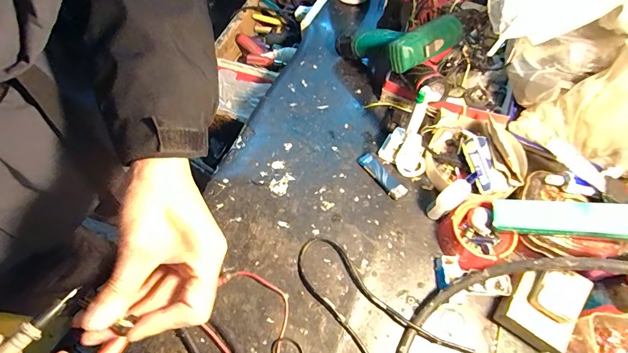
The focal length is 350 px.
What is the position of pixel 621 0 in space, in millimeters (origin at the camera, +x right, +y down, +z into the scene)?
(337, -194, 386)

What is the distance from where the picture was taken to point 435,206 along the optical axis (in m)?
0.47

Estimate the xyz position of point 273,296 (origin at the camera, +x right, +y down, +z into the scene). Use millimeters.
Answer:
(-52, 153, 448)

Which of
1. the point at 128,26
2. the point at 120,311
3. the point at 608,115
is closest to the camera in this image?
the point at 120,311

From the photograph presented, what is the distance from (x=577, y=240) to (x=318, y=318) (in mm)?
323

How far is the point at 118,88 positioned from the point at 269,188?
26.5 centimetres

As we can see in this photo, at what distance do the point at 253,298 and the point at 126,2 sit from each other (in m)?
0.35

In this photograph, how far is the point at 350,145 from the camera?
0.55 m

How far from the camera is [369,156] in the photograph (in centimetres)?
53.1

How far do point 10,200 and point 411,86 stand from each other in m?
0.53

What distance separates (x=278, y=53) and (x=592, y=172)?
0.60 meters

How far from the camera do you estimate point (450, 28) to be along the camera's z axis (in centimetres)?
52.1

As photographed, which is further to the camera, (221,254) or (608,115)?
(608,115)

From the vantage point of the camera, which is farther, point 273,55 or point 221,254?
point 273,55

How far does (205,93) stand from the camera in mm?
320

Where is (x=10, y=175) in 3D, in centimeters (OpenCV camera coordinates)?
(-29.4, -0.1, 34.0)

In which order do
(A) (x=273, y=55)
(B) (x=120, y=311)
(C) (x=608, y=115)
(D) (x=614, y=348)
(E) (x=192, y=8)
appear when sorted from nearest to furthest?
(B) (x=120, y=311) → (E) (x=192, y=8) → (D) (x=614, y=348) → (C) (x=608, y=115) → (A) (x=273, y=55)

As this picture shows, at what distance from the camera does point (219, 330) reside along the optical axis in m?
0.43

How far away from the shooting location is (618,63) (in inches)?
16.21

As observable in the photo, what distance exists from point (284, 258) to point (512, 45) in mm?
446

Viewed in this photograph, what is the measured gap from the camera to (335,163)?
53.1cm

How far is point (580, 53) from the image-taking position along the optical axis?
459 mm

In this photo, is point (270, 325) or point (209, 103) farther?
point (270, 325)
